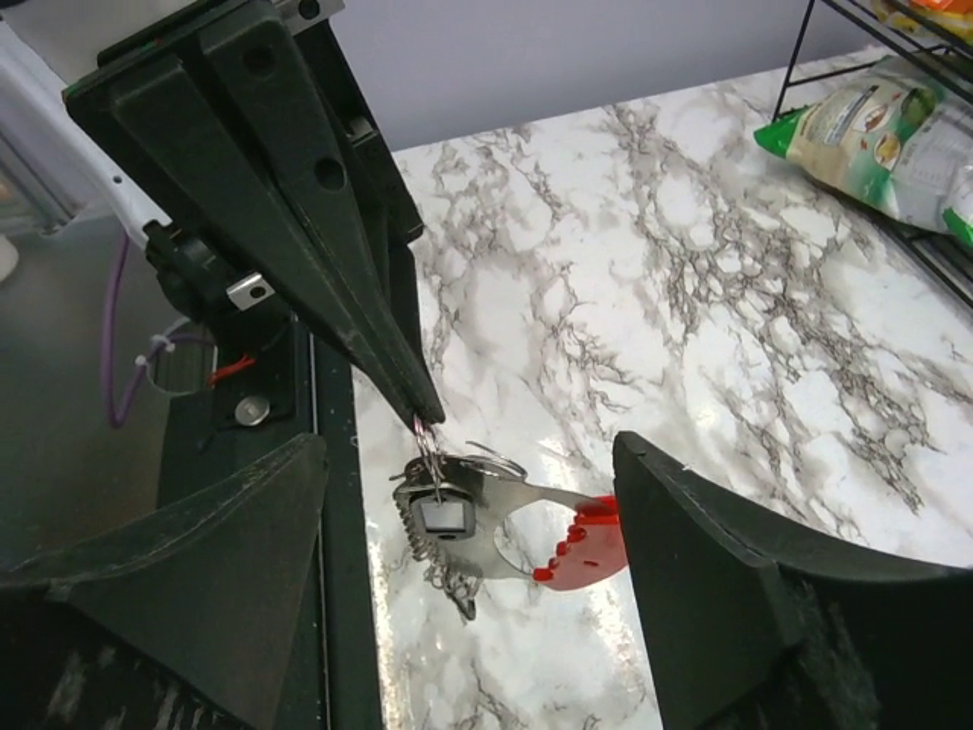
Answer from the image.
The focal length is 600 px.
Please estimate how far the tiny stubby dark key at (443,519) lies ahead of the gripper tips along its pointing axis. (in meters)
0.009
